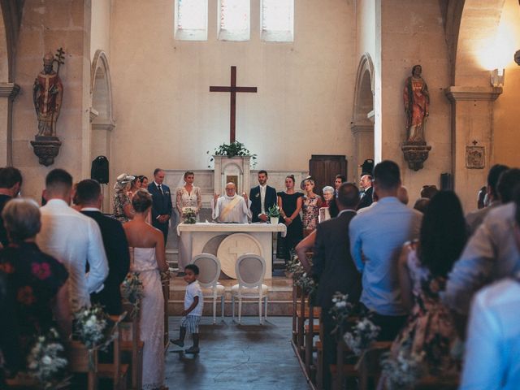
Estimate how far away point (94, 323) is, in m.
3.43
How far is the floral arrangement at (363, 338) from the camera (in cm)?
348.6
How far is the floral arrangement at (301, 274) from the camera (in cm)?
618.4
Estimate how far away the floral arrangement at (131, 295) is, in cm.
482.4
